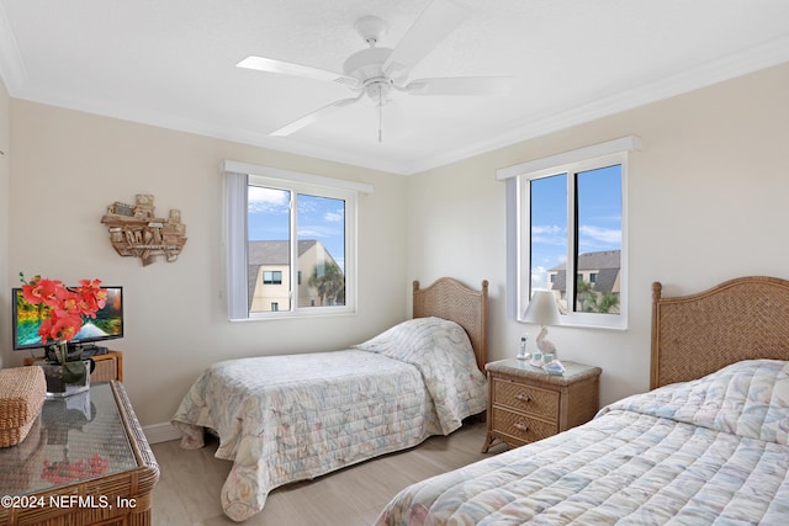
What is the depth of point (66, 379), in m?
1.623
